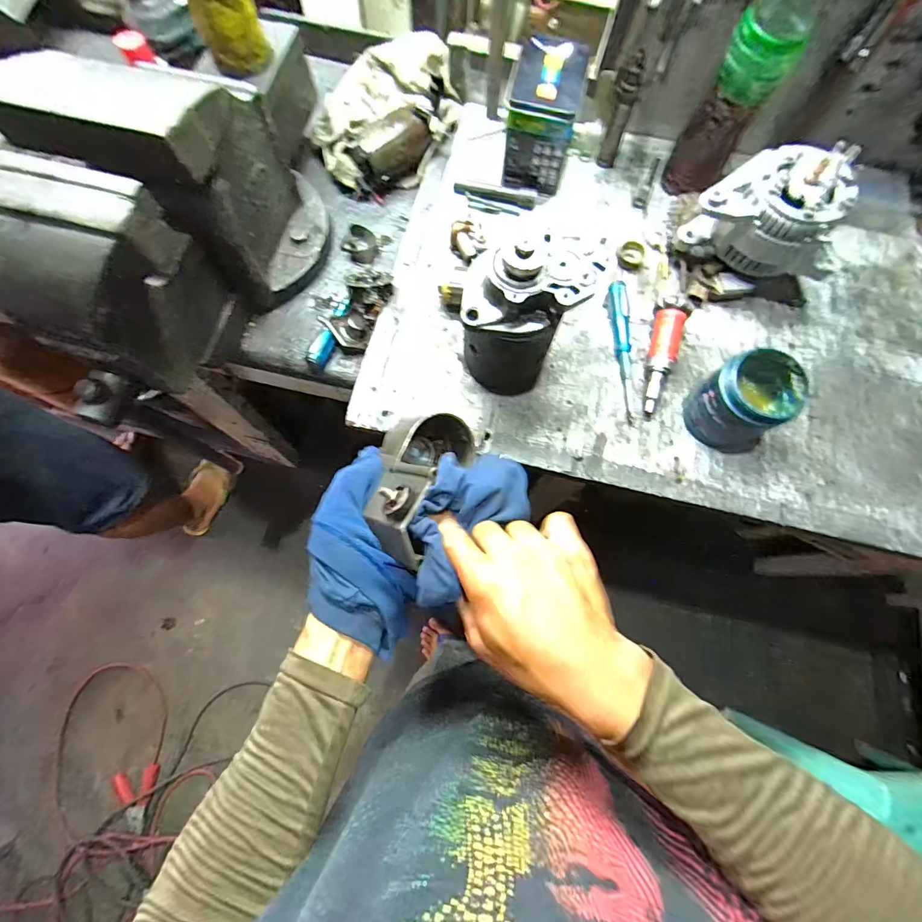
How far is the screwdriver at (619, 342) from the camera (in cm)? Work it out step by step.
Edges: (618, 280), (627, 421)
Actual span parallel to the image plane ~ 19.0 cm
Span in the image = sqrt((627 - 618)**2 + (421 - 280)**2) = 141 px
Focal length ~ 420 px
Distance from the camera = focal length * actual span / span in the image = 420 * 19.0 / 141 = 56.6 cm
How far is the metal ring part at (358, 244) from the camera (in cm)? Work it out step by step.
Edges: (359, 224), (359, 264)
Actual span parallel to the image plane ~ 6.1 cm
Span in the image = 264 - 224 = 40 px
Distance from the camera = focal length * actual span / span in the image = 420 * 6.1 / 40 = 64.0 cm
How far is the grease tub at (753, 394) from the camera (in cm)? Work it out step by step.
Edges: (694, 438), (798, 362)
Actual span parallel to the image plane ~ 15.5 cm
Span in the image = sqrt((798 - 694)**2 + (438 - 362)**2) = 129 px
Distance from the camera = focal length * actual span / span in the image = 420 * 15.5 / 129 = 50.5 cm
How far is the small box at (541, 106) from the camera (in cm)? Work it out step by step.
Edges: (561, 38), (523, 188)
Actual span parallel to the image plane ~ 22.1 cm
Span in the image = sqrt((561 - 523)**2 + (188 - 38)**2) = 155 px
Distance from the camera = focal length * actual span / span in the image = 420 * 22.1 / 155 = 59.9 cm
